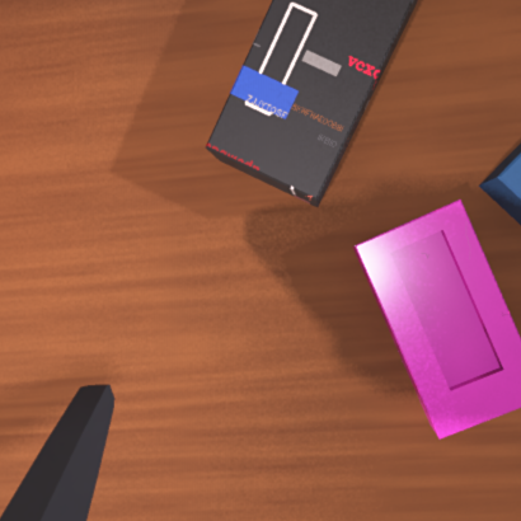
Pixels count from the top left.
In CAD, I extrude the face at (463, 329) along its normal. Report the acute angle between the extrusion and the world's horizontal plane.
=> 90 deg
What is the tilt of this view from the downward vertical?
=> 7 deg
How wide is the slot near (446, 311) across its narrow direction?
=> 2.1 centimetres
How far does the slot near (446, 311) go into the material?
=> 0.4 centimetres
